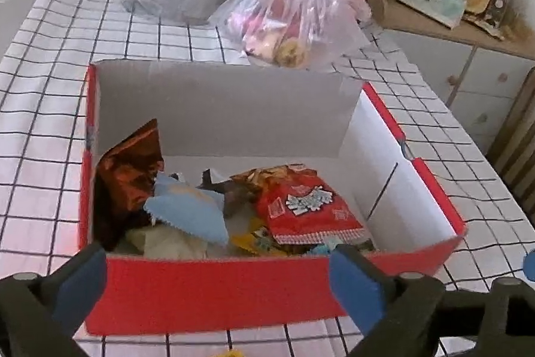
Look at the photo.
If the camera pans right, will the cluttered sideboard at pixel (464,33) drift toward the middle of the frame?
A) no B) yes
Answer: B) yes
To keep a tool well away from the red pack at pixel (308,210), on which side of the brown foil pack at pixel (131,174) should it wait, right or left in the image?
A) left B) right
Answer: A) left
If the wrist camera rolled 180 degrees about its lens axis, on which side of the red pack at pixel (308,210) would the brown foil pack at pixel (131,174) appear, right or left?
A) left B) right
Answer: B) right
